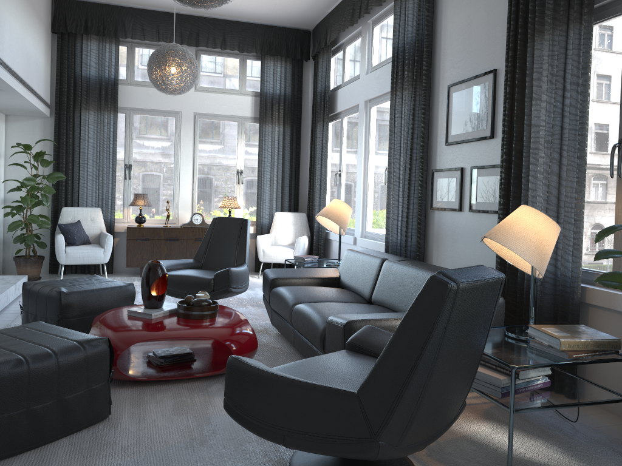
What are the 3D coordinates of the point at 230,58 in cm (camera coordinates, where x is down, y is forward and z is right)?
(-203, 715, -107)

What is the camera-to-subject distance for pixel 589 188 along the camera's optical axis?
2.92 meters

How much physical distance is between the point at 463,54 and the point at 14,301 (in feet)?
14.4

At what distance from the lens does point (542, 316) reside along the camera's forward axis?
9.59 feet

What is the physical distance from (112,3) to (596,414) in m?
6.51

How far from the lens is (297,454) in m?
2.09

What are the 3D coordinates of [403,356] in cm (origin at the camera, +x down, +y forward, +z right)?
(43, 159, 27)

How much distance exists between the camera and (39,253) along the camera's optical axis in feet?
21.4

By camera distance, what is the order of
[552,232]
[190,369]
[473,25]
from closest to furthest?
[552,232], [190,369], [473,25]

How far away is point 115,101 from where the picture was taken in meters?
6.59

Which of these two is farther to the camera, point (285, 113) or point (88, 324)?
point (285, 113)

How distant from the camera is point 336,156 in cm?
675

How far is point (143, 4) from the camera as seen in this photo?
6539 millimetres

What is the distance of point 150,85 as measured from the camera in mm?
6833

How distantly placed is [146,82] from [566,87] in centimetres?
532

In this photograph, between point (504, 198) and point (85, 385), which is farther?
point (504, 198)

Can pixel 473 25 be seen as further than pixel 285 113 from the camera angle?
No

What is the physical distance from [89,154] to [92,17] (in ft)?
5.36

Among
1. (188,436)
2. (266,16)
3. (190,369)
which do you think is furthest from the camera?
(266,16)

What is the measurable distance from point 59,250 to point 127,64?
249 cm

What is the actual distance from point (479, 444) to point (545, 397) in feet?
1.13

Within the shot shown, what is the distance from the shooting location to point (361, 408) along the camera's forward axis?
164cm

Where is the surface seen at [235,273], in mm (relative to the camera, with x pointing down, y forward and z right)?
(495, 4297, -604)
